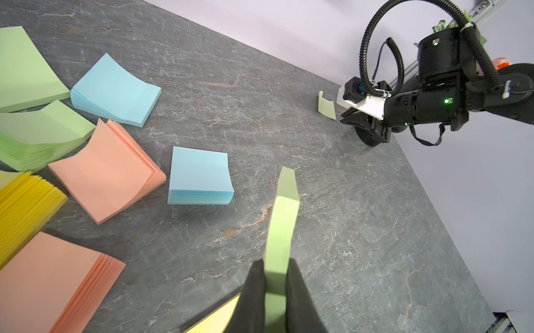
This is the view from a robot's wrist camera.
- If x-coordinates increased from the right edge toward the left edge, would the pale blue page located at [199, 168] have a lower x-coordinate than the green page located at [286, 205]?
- No.
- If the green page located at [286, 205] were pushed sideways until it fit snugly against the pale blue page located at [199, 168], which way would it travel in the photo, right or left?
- Left.
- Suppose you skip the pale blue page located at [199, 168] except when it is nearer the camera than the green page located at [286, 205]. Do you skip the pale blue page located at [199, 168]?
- Yes.
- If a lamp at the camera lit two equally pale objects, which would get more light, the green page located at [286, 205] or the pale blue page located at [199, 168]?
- The green page.
